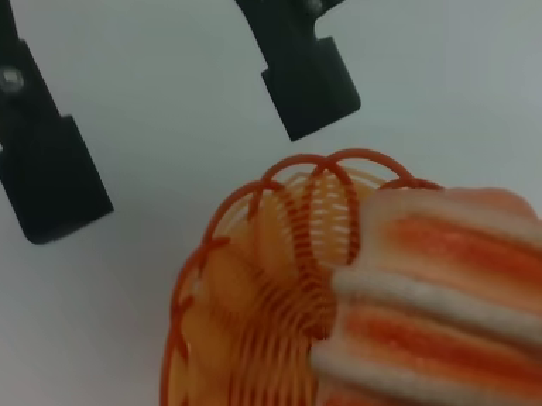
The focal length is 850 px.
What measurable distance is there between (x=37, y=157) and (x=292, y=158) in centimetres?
17.5

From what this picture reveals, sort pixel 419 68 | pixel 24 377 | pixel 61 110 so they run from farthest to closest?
pixel 419 68 > pixel 61 110 > pixel 24 377

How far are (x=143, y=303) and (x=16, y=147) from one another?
15.1cm

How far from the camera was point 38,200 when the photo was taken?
6.55 inches

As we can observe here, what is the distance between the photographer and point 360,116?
1.207 ft

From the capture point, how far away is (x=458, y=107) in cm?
38.3

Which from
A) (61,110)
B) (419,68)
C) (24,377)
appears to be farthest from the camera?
(419,68)

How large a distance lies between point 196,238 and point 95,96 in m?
0.073

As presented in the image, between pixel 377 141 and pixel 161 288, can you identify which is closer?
pixel 161 288

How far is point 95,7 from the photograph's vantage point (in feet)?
1.179

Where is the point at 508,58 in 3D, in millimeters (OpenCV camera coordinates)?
(112, -68, 404)

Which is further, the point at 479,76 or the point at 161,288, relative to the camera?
the point at 479,76

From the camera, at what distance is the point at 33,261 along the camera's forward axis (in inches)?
11.92

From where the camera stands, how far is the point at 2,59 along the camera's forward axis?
0.154m

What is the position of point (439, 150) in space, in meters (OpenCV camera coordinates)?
(0.073, -0.023, 0.370)

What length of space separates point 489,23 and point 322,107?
0.760 feet

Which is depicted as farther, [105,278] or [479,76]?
[479,76]

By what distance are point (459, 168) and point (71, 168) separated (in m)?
0.235

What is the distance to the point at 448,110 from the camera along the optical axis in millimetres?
381

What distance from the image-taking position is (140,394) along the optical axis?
0.956 feet

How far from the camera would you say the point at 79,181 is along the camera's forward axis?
0.167 m

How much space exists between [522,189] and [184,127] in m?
0.148

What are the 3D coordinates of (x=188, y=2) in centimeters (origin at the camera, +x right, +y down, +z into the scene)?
(-3.6, -8.9, 37.3)
